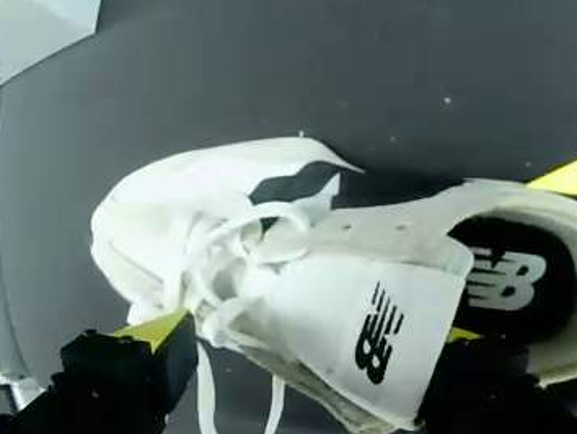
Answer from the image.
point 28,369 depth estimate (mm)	311
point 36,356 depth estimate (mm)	299
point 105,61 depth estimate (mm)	237
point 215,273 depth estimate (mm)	133
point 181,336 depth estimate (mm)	98
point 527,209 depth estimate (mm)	99
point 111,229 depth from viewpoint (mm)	171
